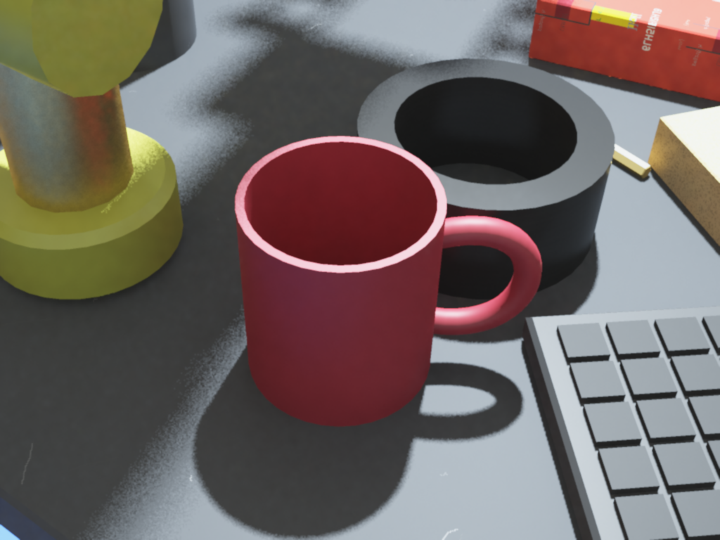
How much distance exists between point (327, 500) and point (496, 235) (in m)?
0.11

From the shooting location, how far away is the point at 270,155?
34.6 cm

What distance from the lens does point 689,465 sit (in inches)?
12.92

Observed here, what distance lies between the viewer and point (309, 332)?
0.33 m

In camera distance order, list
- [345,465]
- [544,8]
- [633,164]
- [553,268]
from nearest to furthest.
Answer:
[345,465]
[553,268]
[633,164]
[544,8]

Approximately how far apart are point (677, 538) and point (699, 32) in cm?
28.3

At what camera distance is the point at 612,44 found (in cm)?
51.6

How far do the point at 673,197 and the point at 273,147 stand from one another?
0.621 feet

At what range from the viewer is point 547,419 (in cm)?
35.9

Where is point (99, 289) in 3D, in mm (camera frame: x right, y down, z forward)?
(-104, 8, 395)

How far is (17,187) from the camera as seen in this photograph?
1.278ft

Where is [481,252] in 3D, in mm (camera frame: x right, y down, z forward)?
(48, -7, 388)

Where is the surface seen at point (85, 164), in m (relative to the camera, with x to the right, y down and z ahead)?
(-0.104, -0.040, 0.375)

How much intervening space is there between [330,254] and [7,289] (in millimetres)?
134

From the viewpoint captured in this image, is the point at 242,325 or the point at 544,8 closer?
the point at 242,325

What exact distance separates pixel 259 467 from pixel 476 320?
95mm

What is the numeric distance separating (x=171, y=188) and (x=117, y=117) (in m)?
0.04

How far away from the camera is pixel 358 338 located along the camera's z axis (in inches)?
12.84

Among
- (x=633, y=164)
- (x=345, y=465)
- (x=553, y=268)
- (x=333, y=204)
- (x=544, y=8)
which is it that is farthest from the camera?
(x=544, y=8)

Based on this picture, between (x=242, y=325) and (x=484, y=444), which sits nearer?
(x=484, y=444)

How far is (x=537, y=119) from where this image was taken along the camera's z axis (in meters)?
0.44

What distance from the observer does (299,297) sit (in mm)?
316
